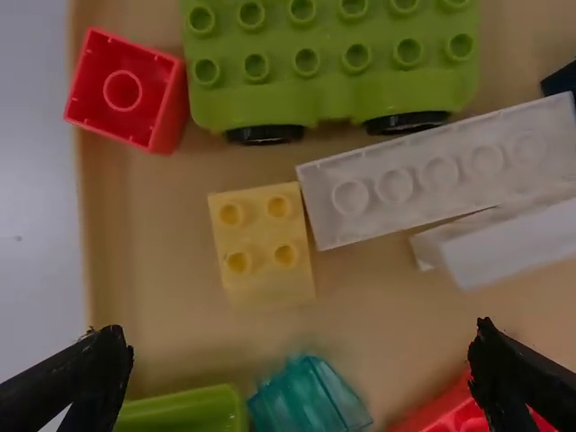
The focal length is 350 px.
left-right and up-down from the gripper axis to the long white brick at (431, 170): 4.8 cm right and 3.3 cm up
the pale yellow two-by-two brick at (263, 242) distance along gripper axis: 3.5 cm
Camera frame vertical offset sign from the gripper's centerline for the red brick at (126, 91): up
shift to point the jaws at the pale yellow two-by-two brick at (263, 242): 1.2 cm left and 1.3 cm up
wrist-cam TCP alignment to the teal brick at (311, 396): 0.6 cm right and 5.3 cm down
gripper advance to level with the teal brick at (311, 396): 2.4 cm
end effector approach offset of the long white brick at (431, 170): 5.1 cm
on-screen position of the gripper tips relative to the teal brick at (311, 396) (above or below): above
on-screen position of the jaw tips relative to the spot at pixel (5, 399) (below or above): above
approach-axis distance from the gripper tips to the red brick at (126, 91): 6.1 cm
